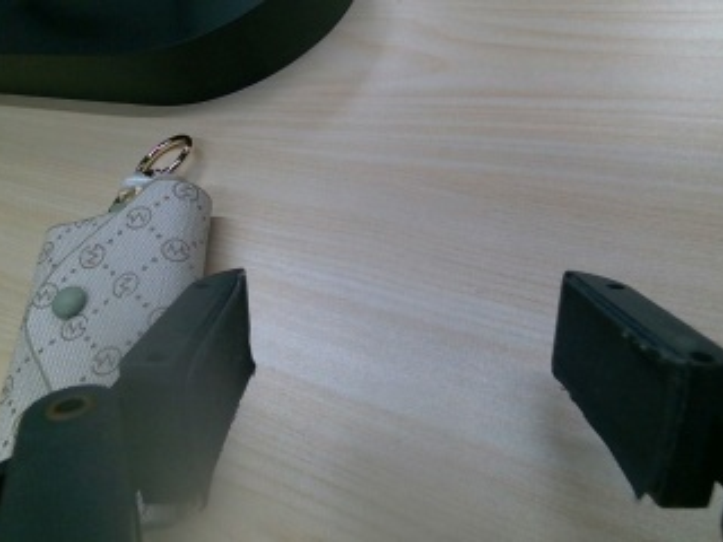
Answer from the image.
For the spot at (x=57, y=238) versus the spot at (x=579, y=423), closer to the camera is the spot at (x=579, y=423).
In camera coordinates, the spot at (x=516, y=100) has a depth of 17.4 cm.
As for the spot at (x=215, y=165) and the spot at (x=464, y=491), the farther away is the spot at (x=215, y=165).
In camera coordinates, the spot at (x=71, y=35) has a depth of 28.6 cm.
